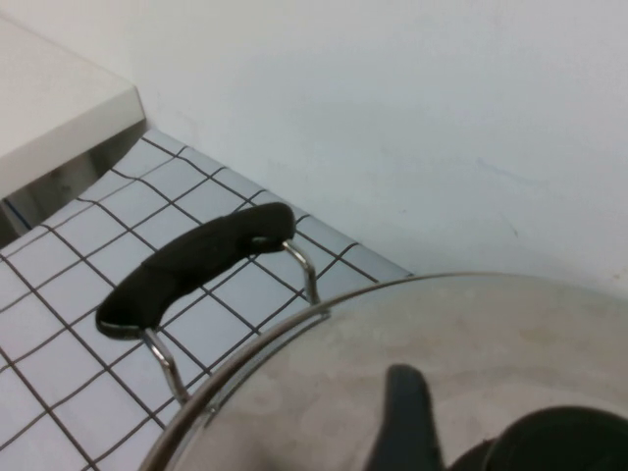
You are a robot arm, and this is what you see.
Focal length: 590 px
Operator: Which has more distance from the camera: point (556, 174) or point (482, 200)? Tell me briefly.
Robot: Checking point (482, 200) against point (556, 174), the farther from the camera turns out to be point (482, 200).
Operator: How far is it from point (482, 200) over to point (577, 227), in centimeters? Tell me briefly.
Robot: The vector from point (482, 200) to point (577, 227) has a length of 5.3 cm.
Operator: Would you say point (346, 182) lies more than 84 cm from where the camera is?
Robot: No
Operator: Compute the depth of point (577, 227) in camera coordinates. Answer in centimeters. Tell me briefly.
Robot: Point (577, 227) sits 30.0 cm from the camera.
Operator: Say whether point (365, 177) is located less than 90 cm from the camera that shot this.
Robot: Yes
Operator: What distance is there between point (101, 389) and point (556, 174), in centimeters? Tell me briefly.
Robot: Measured point to point, point (101, 389) and point (556, 174) are 29.2 cm apart.
